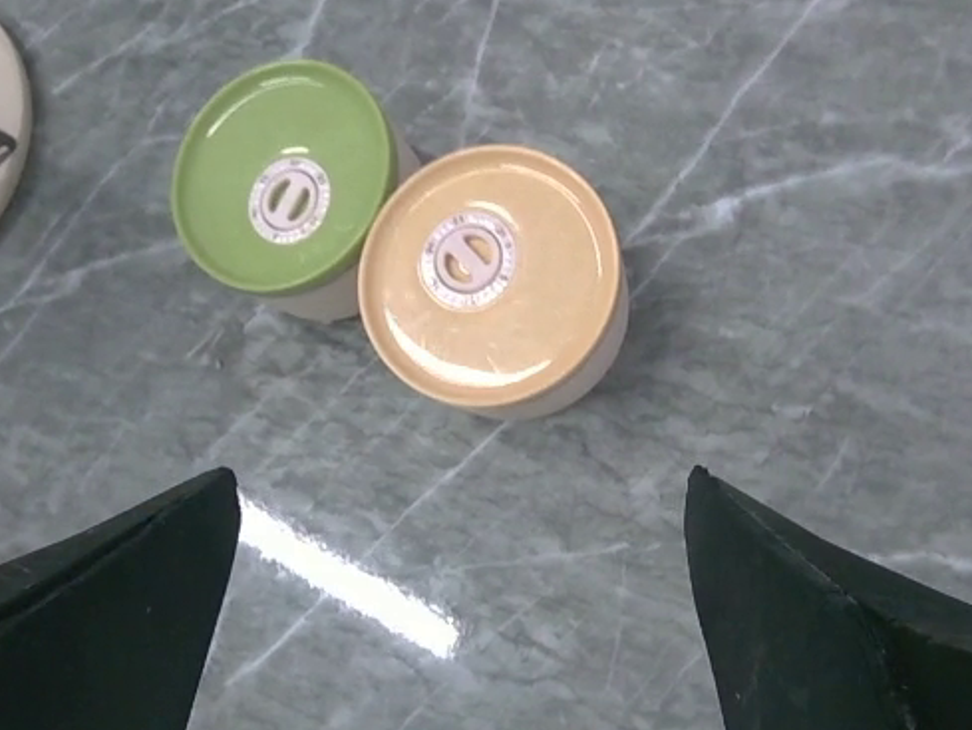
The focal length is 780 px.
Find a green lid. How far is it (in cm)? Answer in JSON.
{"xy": [285, 170], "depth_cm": 37.1}
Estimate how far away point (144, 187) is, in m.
0.475
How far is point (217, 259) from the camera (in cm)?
37.2
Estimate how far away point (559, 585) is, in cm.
37.7
